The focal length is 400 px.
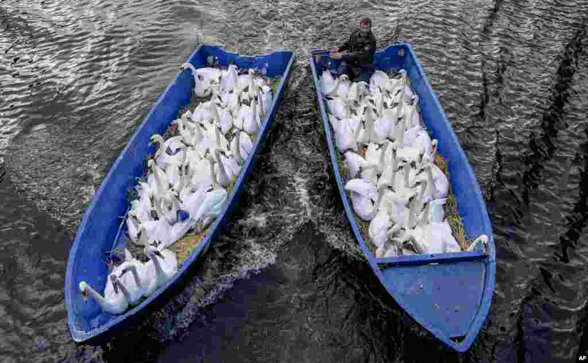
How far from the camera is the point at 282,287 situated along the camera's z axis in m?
8.42

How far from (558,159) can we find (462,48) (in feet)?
21.2

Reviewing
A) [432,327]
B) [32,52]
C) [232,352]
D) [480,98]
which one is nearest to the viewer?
[432,327]

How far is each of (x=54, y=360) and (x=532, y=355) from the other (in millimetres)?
8712

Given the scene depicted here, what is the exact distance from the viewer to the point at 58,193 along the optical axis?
10.4 m

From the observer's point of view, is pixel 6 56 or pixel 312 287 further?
pixel 6 56

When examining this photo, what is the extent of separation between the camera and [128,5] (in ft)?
60.4

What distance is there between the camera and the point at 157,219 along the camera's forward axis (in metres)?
8.36

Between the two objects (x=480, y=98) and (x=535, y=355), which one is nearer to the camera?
(x=535, y=355)

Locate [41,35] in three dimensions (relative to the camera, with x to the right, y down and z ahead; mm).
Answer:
(-10269, -5898, 16375)

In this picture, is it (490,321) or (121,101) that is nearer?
(490,321)

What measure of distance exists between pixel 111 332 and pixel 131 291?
29.8 inches

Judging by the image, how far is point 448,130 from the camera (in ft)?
31.7

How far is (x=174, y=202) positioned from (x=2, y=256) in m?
4.35

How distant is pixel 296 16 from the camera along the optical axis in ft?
57.6

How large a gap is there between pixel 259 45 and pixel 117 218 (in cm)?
1002

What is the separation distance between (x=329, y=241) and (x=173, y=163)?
13.2 feet

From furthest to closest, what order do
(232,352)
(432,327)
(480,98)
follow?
1. (480,98)
2. (232,352)
3. (432,327)

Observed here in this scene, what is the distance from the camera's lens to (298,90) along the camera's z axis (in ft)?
45.2

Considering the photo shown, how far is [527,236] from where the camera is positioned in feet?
30.2

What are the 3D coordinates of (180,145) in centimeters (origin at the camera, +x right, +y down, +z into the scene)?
(-277, -87, 985)

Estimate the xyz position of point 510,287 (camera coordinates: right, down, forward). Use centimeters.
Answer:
(448, 218, 834)

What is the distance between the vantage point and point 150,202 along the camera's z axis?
28.0ft
